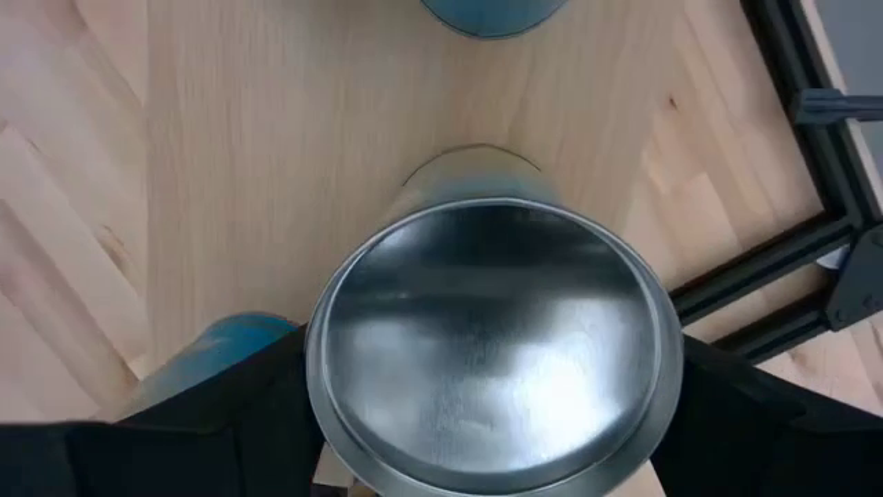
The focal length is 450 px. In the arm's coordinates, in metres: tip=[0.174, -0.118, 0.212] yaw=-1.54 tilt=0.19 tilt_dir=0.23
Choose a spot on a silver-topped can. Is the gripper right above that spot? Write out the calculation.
Silver-topped can: at (491, 361)
Going straight down, the gripper lands at: (483, 328)
Gap right in the image ≈ -0.001 m
Gap up in the image ≈ 0.004 m
Image right, in the arm's axes = (cos(yaw), sin(yaw)) = (cos(-1.54), sin(-1.54)) = (0.031, -1.000)
Image up, in the arm's axes = (-sin(yaw), cos(yaw)) = (1.000, 0.031)
Move = gap right × image right + gap up × image up = -0.001 × (0.031, -1.000) + 0.004 × (1.000, 0.031) = (0.004, 0.001) m
New position = tip + move = (0.174, -0.118) + (0.004, 0.001) = (0.178, -0.117) m
Distance to move = √(0.004² + 0.001²) = 0.004 m
Lined up (within 0.02 m)? 0.004 < 0.02, so yes
